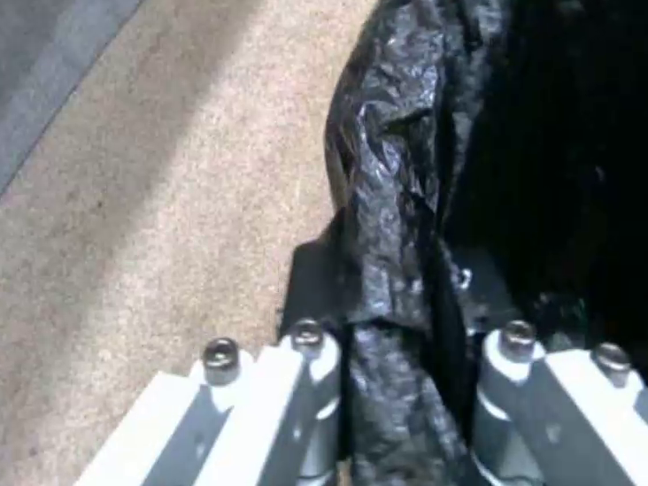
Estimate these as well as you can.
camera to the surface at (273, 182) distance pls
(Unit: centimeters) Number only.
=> 39.8
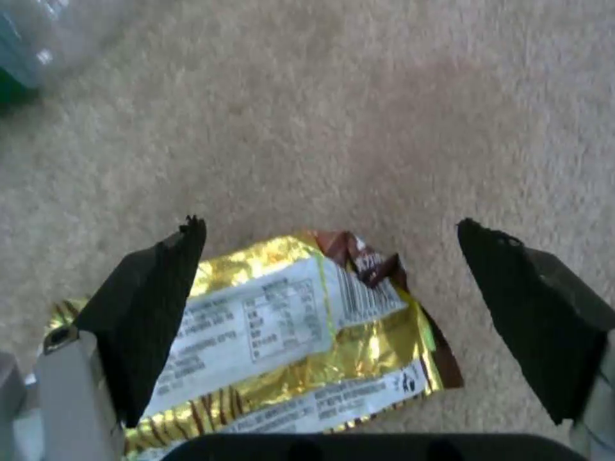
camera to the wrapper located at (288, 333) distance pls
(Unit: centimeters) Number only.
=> 13.6
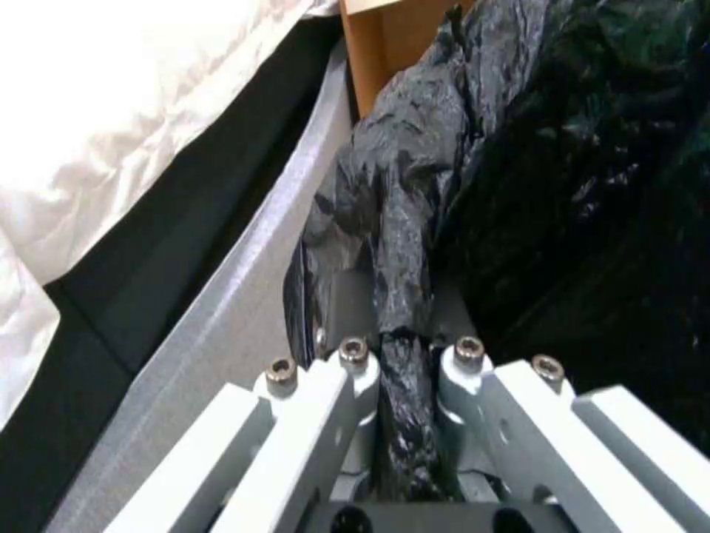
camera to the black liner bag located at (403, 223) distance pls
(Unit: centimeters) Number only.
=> 10.7
